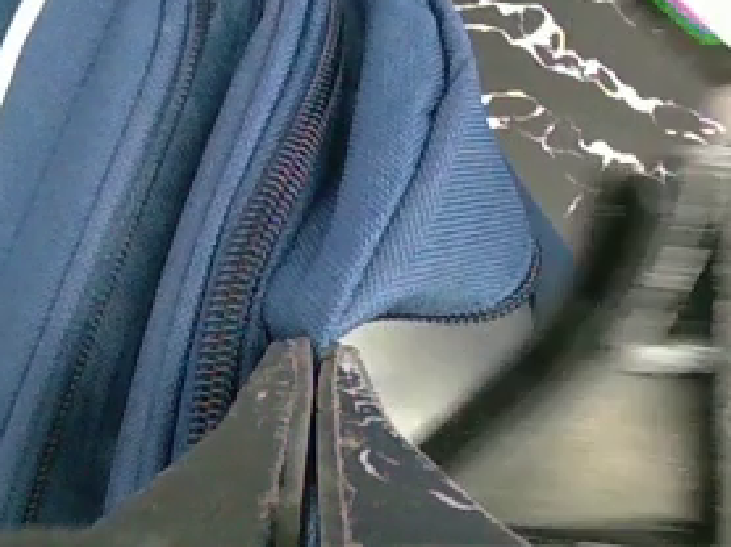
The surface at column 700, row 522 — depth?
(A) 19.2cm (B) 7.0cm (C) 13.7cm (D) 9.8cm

A

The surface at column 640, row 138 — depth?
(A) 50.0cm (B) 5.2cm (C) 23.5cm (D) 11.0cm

A

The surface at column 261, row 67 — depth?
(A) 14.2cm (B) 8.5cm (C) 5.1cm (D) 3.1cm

A

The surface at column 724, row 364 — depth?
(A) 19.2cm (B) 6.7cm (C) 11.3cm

A

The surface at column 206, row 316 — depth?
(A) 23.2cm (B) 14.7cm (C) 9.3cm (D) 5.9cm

B

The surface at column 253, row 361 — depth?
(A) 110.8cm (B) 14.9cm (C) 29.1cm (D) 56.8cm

B

